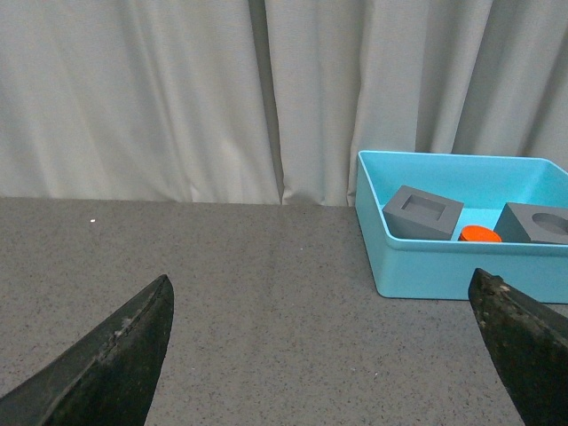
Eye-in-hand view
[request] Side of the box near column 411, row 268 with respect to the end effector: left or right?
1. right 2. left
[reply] 1.
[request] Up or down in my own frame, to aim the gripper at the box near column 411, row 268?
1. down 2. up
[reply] 1.
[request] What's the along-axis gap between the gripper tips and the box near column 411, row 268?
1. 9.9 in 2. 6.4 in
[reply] 1.
